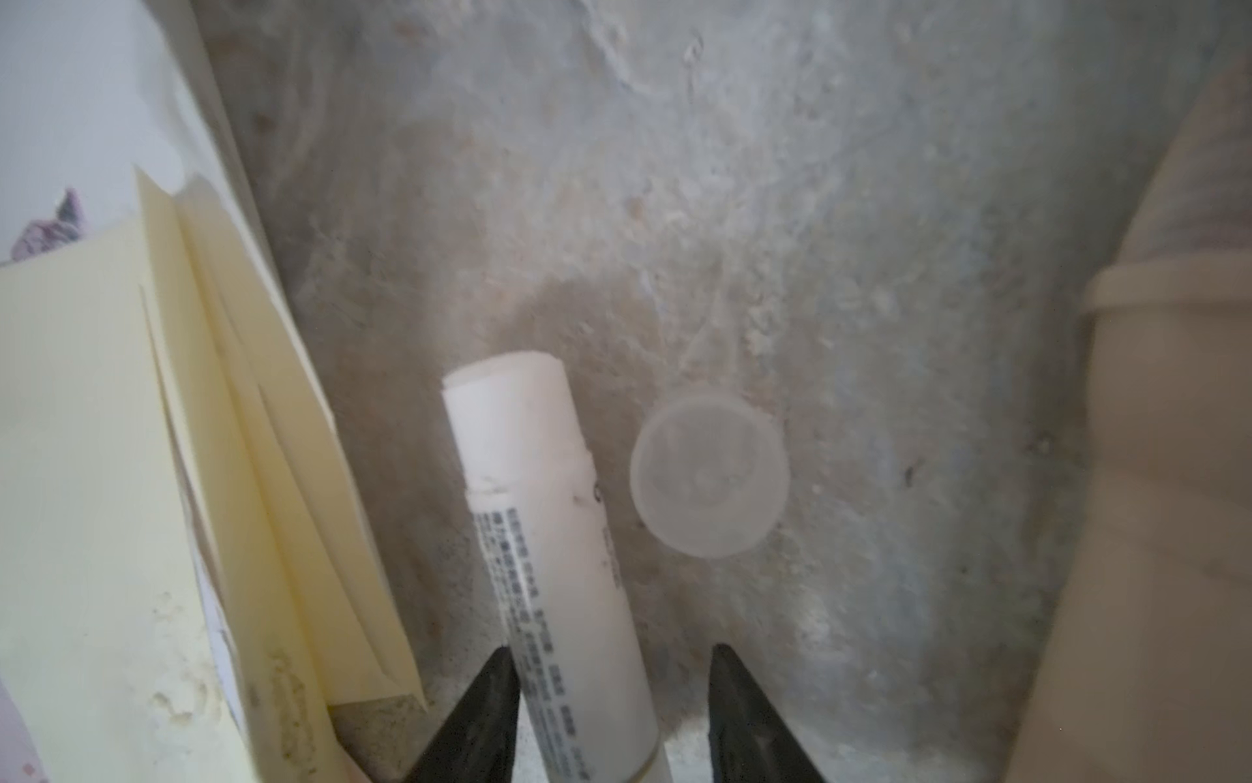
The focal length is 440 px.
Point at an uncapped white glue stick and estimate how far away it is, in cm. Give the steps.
Position in the image: (542, 516)
Edges: (494, 591), (616, 561)
Apparent size = sqrt((616 - 494)**2 + (591 - 561)**2) = 126 px
Physical size ~ 2.4 cm
Distance from the camera = focal length * physical size / apparent size = 440 * 2.4 / 126 = 8.4 cm
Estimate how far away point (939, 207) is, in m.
0.080
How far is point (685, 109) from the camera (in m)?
0.085
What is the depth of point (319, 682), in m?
0.118
